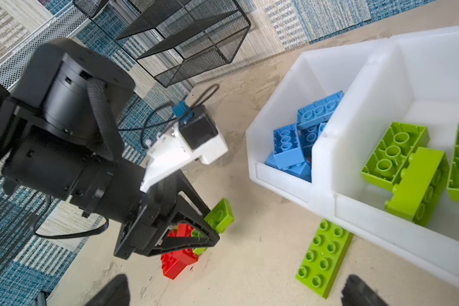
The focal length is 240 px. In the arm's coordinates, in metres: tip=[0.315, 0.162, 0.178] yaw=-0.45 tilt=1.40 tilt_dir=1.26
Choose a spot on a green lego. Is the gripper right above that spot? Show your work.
Green lego: at (321, 264)
Going straight down, the gripper lands: below the image
Error right in the image: about -0.012 m
Error up in the image: about 0.070 m
Image right, in the arm's axes = (cos(yaw), sin(yaw)) = (cos(-0.45), sin(-0.45)) = (0.900, -0.435)
Image up, in the arm's axes = (-sin(yaw), cos(yaw)) = (0.435, 0.900)
Move = error right * image right + error up * image up = -0.012 * (0.900, -0.435) + 0.070 * (0.435, 0.900) = (0.020, 0.068) m
New position = tip + move = (0.315, 0.162) + (0.020, 0.068) = (0.335, 0.230) m
Length of the move = sqrt(0.020^2 + 0.068^2) = 0.071 m
Lined up (within 0.02 m)? 0.071 >= 0.02, so no
